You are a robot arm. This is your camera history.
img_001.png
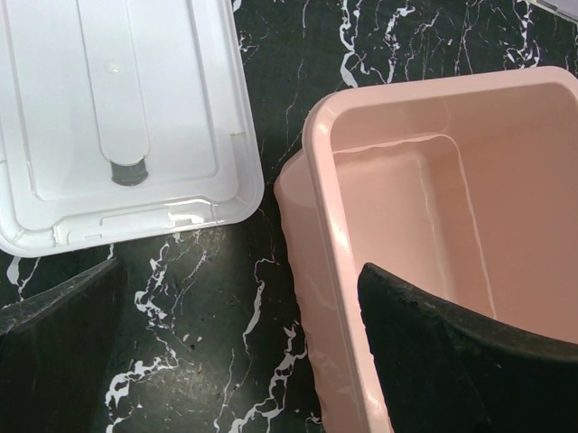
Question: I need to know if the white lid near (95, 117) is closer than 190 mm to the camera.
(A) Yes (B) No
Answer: B

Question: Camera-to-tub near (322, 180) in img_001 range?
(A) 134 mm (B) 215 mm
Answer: B

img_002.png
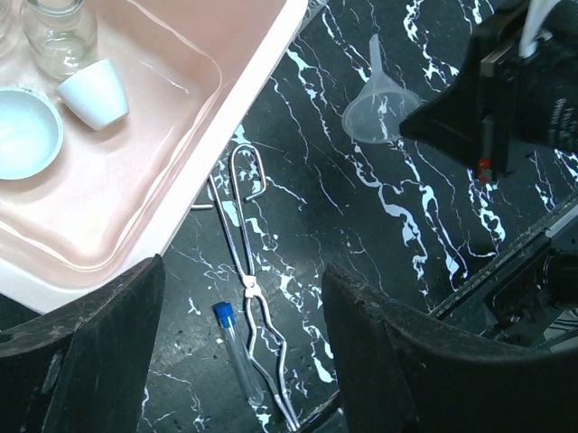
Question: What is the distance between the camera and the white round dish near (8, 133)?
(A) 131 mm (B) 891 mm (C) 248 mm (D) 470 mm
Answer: C

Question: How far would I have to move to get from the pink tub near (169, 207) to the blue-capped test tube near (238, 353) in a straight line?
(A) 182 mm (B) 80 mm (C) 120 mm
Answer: A

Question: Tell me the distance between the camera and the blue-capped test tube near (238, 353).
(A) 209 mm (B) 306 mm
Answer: B

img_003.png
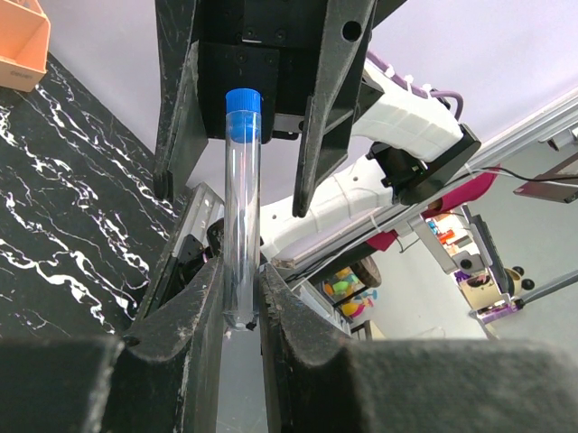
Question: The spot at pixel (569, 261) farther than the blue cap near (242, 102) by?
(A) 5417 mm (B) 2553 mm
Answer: B

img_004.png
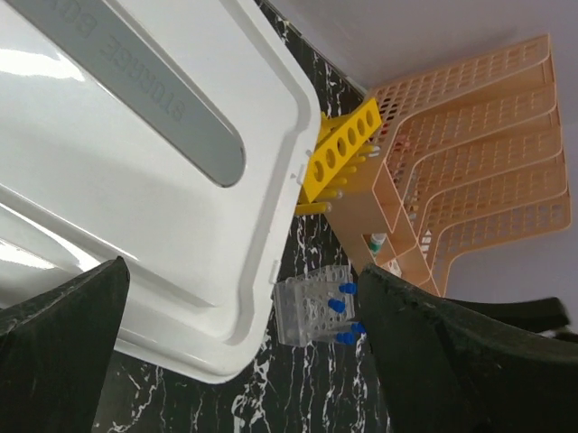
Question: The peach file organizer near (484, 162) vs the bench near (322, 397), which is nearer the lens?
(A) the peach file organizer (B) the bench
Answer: B

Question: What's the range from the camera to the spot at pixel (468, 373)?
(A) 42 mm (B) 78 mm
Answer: B

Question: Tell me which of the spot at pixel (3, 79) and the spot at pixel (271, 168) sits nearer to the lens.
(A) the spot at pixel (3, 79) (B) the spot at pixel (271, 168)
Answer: A

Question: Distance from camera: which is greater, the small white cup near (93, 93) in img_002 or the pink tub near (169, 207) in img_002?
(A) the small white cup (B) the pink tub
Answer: A

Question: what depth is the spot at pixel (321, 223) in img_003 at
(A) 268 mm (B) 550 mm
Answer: B

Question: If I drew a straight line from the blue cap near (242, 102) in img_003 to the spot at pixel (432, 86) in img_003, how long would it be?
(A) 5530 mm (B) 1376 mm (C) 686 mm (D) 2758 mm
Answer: C

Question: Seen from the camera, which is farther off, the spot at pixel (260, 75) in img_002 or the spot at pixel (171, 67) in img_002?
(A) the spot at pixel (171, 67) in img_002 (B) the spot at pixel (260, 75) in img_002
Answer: A

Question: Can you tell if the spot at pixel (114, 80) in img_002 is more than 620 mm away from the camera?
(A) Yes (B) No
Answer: B

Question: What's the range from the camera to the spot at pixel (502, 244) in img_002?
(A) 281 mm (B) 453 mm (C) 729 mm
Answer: B

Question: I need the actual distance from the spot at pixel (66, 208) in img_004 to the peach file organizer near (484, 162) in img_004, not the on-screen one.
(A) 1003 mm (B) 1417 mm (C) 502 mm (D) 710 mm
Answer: D

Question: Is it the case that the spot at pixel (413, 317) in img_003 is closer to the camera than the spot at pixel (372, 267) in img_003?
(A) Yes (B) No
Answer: B

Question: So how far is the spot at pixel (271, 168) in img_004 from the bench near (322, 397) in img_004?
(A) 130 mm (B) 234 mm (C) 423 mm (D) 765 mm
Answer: C

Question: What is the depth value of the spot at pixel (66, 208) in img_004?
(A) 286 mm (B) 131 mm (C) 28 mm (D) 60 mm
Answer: B

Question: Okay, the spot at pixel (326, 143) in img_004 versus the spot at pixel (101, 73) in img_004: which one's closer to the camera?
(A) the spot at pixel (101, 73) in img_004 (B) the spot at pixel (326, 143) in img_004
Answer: A

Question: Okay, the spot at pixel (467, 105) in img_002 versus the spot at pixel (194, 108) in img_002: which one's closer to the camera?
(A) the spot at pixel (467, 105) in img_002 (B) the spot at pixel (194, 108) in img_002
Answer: A

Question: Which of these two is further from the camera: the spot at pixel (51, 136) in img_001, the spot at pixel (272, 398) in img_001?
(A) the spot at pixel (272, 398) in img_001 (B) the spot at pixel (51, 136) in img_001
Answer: A

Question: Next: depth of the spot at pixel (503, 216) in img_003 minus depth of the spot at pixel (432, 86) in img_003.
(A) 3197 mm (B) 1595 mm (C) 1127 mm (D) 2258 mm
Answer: D

